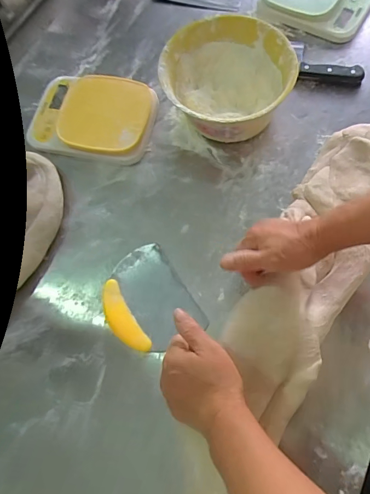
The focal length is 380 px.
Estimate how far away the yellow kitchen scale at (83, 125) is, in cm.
63.7
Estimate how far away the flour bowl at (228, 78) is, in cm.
60.9
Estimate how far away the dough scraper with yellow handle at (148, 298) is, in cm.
54.2
